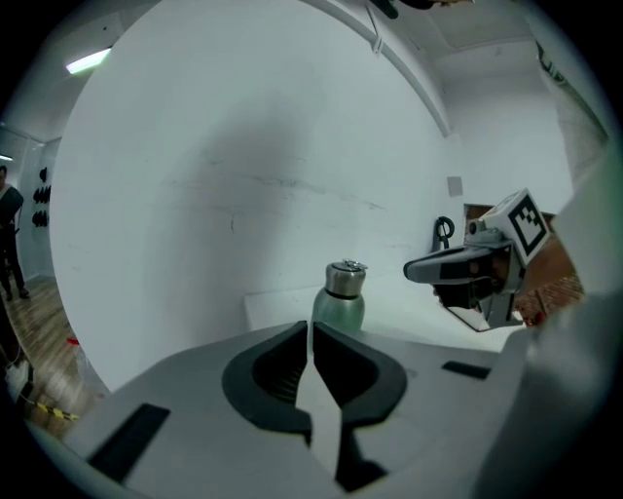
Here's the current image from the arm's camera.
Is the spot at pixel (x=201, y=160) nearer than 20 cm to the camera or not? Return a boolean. False
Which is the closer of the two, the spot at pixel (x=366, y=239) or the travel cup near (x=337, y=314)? The travel cup near (x=337, y=314)
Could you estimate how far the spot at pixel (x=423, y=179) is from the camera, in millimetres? 754 mm
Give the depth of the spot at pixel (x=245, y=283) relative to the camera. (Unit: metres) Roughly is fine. 0.34 m
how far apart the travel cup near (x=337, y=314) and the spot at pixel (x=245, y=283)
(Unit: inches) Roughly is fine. 10 in
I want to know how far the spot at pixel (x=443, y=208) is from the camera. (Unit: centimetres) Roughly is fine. 107 cm
